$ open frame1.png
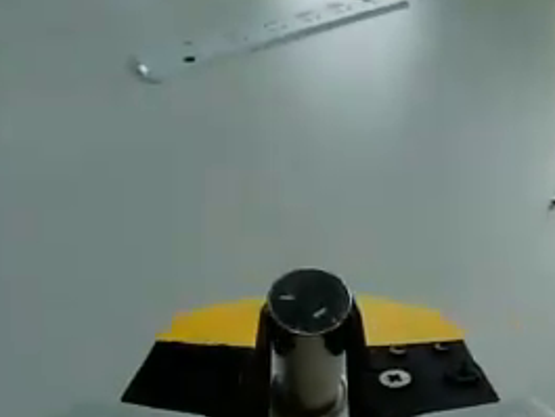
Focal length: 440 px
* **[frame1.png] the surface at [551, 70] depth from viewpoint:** 313 millimeters.
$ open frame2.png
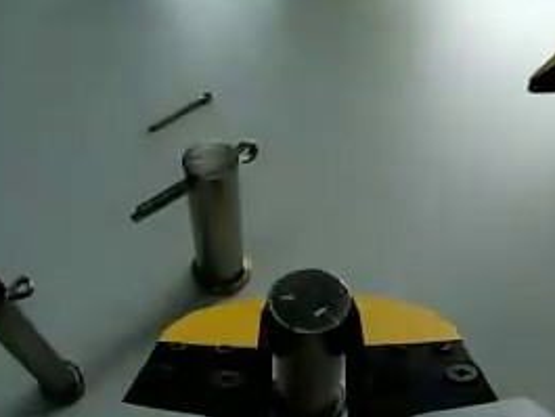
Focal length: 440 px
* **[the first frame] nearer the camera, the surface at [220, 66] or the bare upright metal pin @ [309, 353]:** The bare upright metal pin @ [309, 353].
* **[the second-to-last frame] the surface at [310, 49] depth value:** 348 millimeters.
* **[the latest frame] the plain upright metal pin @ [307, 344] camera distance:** 104 millimeters.
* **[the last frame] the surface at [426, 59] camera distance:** 346 millimeters.
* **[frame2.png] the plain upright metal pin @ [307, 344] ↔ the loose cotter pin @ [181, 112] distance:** 202 millimeters.
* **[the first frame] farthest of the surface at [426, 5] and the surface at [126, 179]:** The surface at [426, 5].
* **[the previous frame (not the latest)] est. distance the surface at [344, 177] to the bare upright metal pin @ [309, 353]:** 137 millimeters.
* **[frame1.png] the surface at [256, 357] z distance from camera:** 91 millimeters.
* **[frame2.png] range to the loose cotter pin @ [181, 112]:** 270 millimeters.
